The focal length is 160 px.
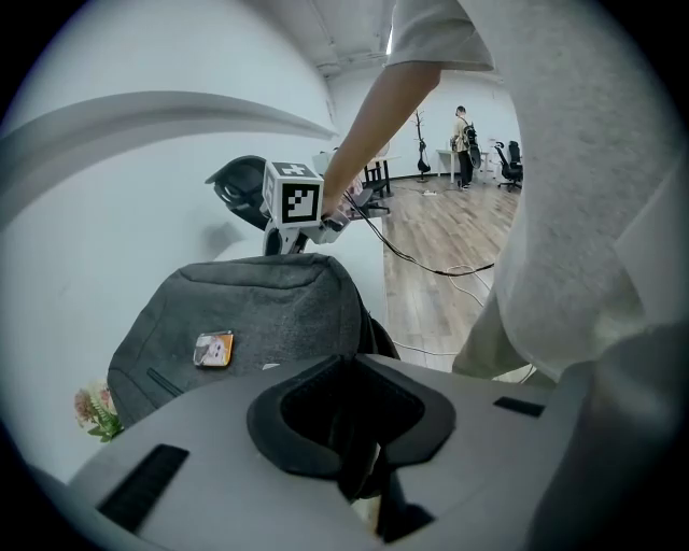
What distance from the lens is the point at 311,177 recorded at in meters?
0.19

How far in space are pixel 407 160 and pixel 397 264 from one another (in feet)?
12.86

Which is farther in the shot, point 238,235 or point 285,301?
point 238,235

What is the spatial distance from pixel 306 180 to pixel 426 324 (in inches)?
41.43

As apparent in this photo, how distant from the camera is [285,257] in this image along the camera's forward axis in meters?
0.21

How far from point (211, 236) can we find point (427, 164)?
503.6 cm

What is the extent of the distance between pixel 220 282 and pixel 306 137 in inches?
113.85

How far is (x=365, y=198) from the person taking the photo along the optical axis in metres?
0.99

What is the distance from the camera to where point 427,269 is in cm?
134.1

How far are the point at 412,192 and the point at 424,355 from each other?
11.485 feet

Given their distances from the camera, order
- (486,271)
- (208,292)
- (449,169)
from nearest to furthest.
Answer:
(208,292), (486,271), (449,169)

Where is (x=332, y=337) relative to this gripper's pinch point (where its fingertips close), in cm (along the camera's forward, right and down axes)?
(2.5, -2.0, 0.1)

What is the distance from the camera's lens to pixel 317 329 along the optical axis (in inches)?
5.53

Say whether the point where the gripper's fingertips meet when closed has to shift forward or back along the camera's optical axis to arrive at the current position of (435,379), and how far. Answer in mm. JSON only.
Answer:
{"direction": "back", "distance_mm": 43}

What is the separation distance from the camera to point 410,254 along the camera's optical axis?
1566 mm

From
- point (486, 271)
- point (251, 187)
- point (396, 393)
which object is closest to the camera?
point (396, 393)

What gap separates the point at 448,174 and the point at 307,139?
13.313ft

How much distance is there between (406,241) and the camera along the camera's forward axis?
69.74 inches

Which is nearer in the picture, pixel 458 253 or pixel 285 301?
pixel 285 301

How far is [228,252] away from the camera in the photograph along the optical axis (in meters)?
0.56

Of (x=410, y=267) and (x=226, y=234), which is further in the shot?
(x=410, y=267)

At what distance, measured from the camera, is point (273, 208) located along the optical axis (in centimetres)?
18.8

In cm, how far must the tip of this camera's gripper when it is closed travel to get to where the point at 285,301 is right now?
9.2

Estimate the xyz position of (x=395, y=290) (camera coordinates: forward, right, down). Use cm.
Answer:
(125.0, 38.8, 12.1)

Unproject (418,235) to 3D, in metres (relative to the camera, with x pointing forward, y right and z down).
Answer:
(1.829, 0.859, -0.475)

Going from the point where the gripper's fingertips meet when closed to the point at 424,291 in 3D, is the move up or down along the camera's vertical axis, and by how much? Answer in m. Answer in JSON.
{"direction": "down", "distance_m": 0.072}

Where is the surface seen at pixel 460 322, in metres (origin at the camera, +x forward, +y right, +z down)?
(0.903, 0.732, 0.307)
